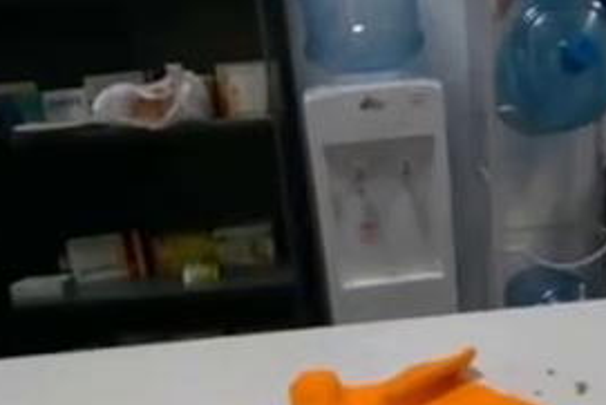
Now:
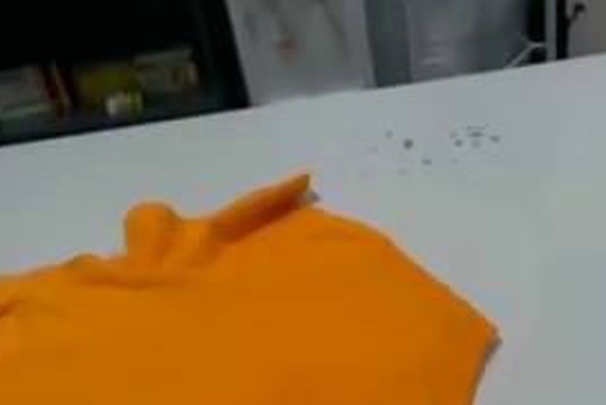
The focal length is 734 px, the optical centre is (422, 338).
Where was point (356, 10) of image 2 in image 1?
[442, 197]
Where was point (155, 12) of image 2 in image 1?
[241, 189]
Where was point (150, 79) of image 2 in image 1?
[229, 252]
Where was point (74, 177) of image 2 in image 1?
[176, 400]
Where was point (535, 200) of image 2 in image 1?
out of view
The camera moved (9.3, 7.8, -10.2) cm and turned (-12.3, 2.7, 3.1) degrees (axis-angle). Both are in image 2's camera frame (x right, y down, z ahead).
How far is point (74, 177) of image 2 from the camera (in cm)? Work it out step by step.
Same point in image 1: (176, 400)
Lens distortion: small
Corrected for the turn = (176, 400) rotated by (12.3, -2.7, -3.1) degrees = (135, 256)
Shift in y = 256 − 177 = 79 px
Pixels from centre = 256 − 338 = -82 px
Depth = (focal length × move down − pixels from centre × move ahead) ÷ shift = (734 × 7.8 − (-82) × (-10.2)) ÷ 79 = (5725.2 − 836.4) ÷ 79 = 4888.8 ÷ 79 = 61.9 cm
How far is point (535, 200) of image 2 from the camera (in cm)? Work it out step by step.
Same point in image 1: out of view, so can't triangulate
Depth by eye ≈ 49.2 cm
